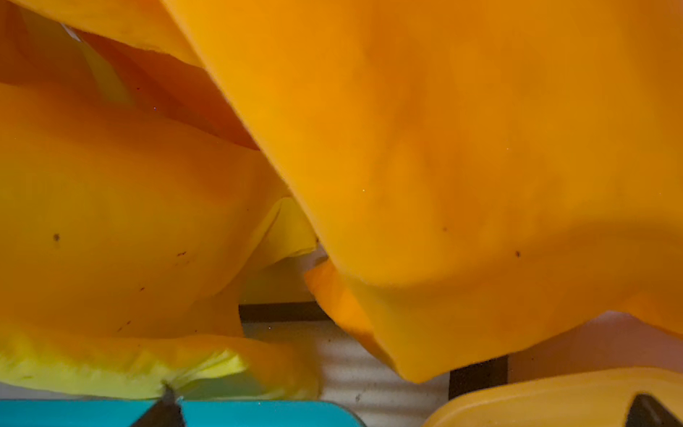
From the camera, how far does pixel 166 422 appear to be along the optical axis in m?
0.091

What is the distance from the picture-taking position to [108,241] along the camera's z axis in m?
0.278

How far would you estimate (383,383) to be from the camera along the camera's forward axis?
1.094 feet

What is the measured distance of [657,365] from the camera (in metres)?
0.249

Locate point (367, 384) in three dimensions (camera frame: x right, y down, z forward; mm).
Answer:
(20, 103, 339)

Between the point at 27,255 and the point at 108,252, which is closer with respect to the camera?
the point at 27,255

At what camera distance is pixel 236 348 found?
1.015 feet

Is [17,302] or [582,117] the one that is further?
[17,302]

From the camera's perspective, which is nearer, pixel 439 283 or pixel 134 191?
pixel 439 283

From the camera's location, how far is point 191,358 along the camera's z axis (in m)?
0.285

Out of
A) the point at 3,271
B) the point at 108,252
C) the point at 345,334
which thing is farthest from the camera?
the point at 345,334

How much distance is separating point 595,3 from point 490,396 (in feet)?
0.649

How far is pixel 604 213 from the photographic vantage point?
12.1 cm

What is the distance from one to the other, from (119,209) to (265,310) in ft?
0.503

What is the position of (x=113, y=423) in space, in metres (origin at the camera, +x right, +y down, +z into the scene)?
(-0.122, 0.105, 0.306)

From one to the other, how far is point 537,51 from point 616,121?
2.8 centimetres

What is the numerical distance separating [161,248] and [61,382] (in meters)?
0.084

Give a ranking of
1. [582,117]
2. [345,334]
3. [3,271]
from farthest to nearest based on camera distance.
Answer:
1. [345,334]
2. [3,271]
3. [582,117]

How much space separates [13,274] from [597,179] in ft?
0.809

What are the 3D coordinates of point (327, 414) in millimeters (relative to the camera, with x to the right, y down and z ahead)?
(-4, 81, 230)

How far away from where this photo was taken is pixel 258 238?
1.272ft

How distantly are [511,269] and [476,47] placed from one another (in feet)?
0.264

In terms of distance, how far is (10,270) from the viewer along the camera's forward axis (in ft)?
0.794
